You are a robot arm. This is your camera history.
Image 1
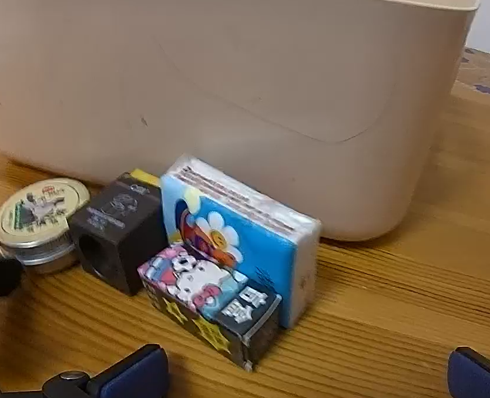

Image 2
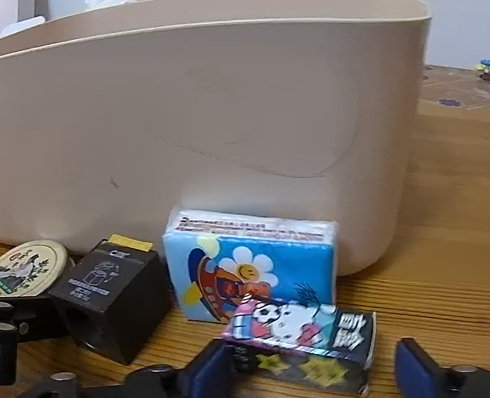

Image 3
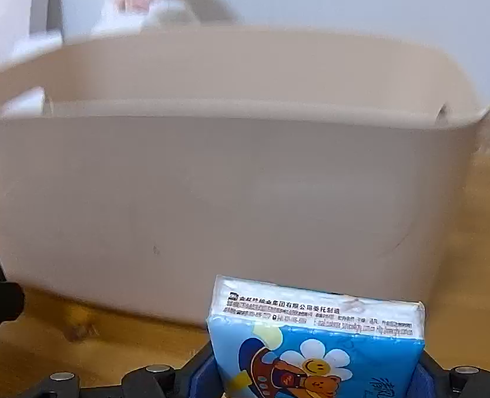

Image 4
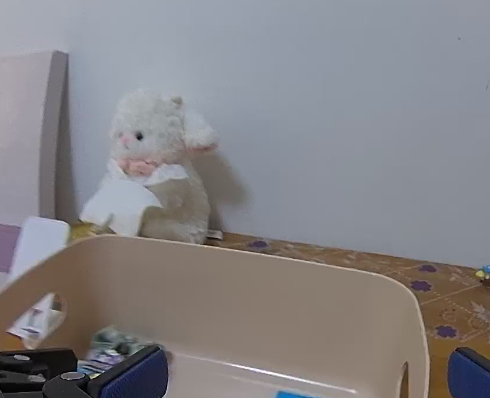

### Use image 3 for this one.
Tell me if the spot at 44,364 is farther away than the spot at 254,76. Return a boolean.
False

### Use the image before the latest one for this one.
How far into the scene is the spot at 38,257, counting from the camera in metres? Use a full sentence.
The camera depth at the spot at 38,257 is 0.204 metres.

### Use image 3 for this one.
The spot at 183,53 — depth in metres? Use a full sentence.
The spot at 183,53 appears at a camera distance of 0.334 metres.

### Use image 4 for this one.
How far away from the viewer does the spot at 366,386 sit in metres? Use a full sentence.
From the lens, the spot at 366,386 is about 0.334 metres away.

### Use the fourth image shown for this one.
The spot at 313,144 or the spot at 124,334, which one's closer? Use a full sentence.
Of the spot at 124,334 and the spot at 313,144, the camera is closer to the spot at 124,334.

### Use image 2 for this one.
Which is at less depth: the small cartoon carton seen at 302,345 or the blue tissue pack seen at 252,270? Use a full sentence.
Of the small cartoon carton seen at 302,345 and the blue tissue pack seen at 252,270, the camera is closer to the small cartoon carton.

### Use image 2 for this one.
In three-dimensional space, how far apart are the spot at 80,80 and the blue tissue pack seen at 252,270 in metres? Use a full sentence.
Taking depth into account, the spot at 80,80 and the blue tissue pack seen at 252,270 are 0.097 metres apart.

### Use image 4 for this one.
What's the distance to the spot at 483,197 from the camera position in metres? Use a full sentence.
The camera depth at the spot at 483,197 is 0.550 metres.

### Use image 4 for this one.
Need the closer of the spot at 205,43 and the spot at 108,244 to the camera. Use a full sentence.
Depth-wise, of the spot at 205,43 and the spot at 108,244, the nearer is the spot at 108,244.

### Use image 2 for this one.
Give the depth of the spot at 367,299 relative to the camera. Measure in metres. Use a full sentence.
The distance between the lens and the spot at 367,299 is 0.187 metres.

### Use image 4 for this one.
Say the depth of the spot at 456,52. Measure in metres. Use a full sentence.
The range from the camera to the spot at 456,52 is 0.506 metres.

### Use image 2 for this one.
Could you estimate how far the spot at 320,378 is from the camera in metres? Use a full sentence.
The spot at 320,378 sits 0.137 metres from the camera.

